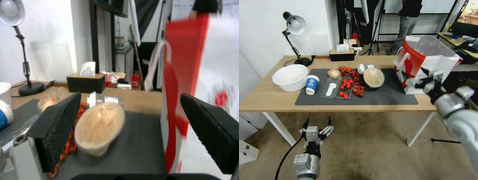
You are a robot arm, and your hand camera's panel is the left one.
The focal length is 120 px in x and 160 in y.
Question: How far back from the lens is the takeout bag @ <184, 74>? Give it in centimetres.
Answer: 22.1

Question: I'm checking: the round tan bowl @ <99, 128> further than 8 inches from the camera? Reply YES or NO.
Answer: YES

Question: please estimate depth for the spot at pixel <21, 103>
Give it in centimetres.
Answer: 68.2

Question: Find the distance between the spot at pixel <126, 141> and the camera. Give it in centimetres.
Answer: 42.9

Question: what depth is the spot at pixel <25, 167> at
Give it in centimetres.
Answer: 6.2

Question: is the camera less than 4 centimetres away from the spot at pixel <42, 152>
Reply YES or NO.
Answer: NO

